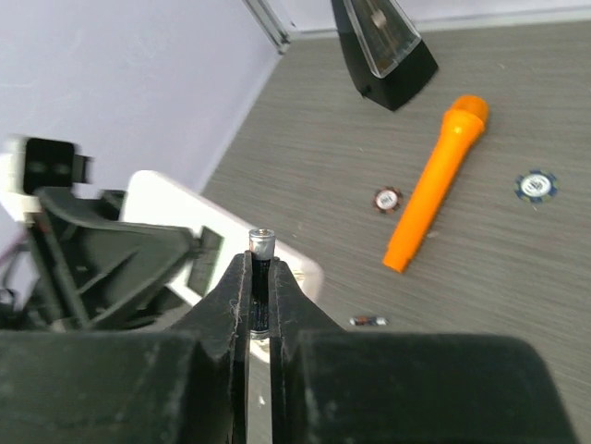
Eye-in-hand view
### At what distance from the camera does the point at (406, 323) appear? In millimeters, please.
About 459 mm from the camera.

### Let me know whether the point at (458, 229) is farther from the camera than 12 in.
yes

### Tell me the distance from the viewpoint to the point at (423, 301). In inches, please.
It's roughly 18.2 in from the lens.

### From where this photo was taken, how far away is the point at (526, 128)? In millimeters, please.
492 mm, roughly.

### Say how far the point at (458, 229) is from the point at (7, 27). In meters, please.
I get 0.649 m.

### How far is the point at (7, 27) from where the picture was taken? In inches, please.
It's roughly 20.5 in from the lens.

